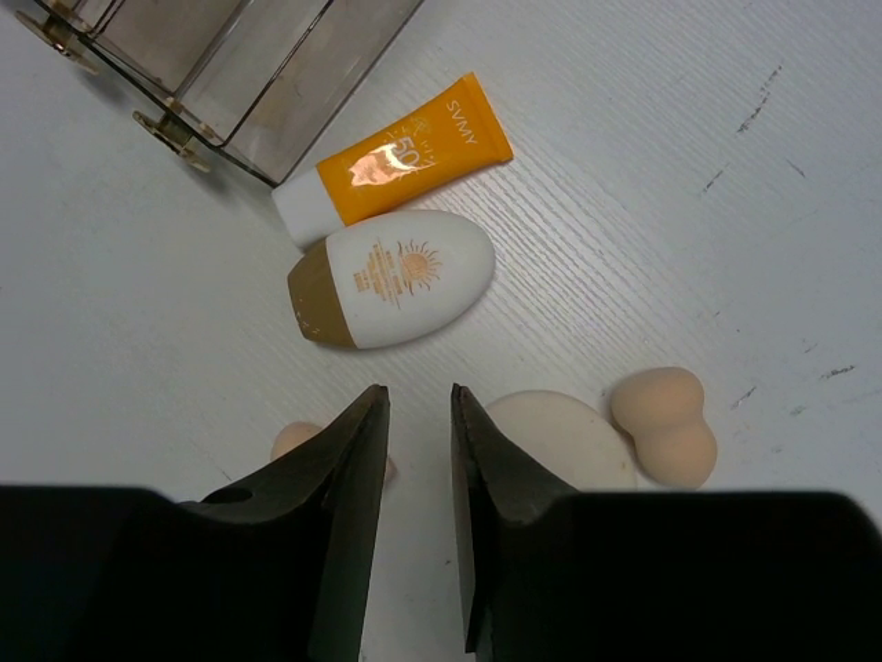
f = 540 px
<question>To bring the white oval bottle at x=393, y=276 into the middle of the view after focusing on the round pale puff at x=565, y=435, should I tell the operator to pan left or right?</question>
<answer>left</answer>
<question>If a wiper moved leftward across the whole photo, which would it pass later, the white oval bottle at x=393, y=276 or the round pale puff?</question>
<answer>the white oval bottle</answer>
